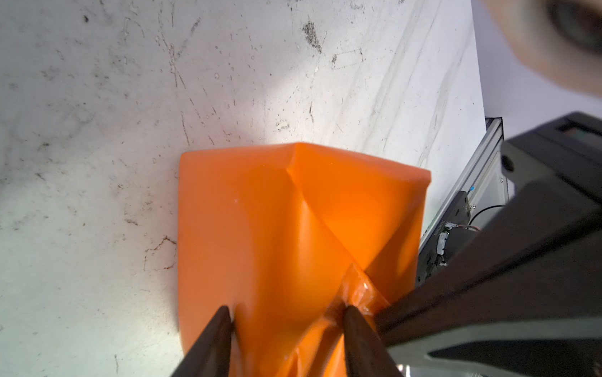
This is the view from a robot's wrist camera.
Prompt: The surface at (466, 89) nearer to the lens than the surface at (399, 146)?
Response: no

Prompt: The surface at (198, 125) nearer to the lens than the surface at (462, 291)?
Response: no

Prompt: Is the surface at (478, 334) in excess of 0.05 m from the lens?
Response: yes

Prompt: What's the camera depth reading for the surface at (283, 367)?
Response: 0.07 m

Prompt: In the actual world, the surface at (399, 146) is how far from the surface at (462, 291)?
Response: 0.27 m

Prompt: Calculate the distance from the surface at (466, 89) to the surface at (478, 334).
Response: 0.47 m

